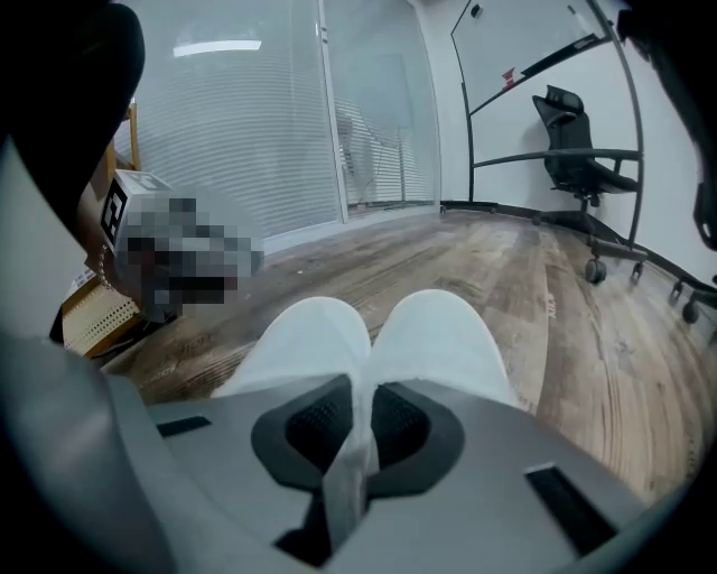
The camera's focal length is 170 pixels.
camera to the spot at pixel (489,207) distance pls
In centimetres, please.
Estimated at 116.2 centimetres.
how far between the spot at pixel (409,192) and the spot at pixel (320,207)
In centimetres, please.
Just about 66.5 centimetres.
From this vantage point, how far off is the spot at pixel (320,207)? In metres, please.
0.736 metres, roughly.
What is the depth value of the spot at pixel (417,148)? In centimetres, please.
Looks like 98.4 centimetres.
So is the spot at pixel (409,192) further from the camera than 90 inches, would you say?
No.
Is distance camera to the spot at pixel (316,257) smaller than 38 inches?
Yes.
